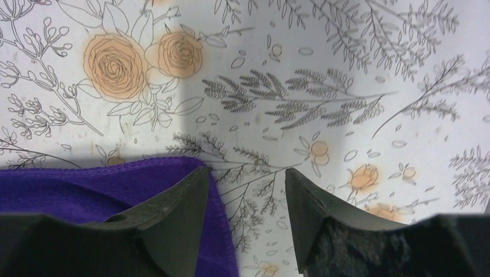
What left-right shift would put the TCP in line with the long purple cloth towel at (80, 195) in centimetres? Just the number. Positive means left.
+11.8

